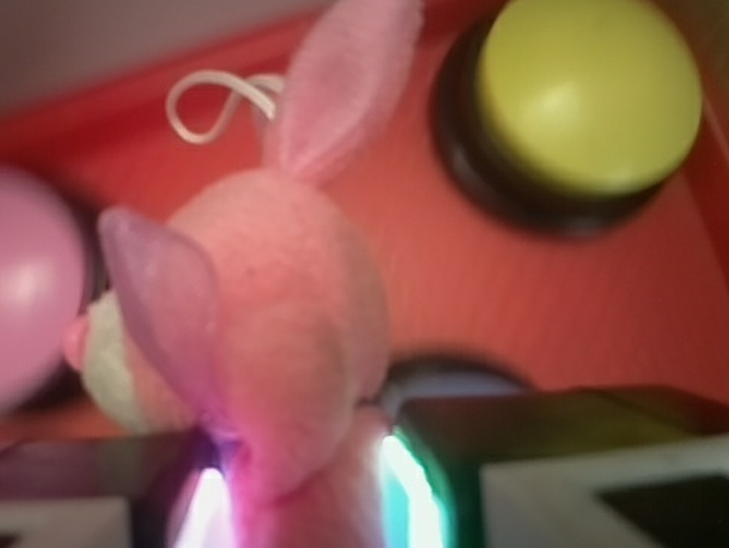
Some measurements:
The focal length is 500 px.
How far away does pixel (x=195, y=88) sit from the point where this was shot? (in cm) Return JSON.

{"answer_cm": 16.5}

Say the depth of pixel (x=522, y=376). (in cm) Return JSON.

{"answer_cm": 16.6}

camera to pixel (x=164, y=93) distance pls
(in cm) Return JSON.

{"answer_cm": 16.0}

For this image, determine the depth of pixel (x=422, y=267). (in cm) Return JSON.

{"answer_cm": 17.4}

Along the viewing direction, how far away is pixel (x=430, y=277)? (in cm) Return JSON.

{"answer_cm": 17.4}

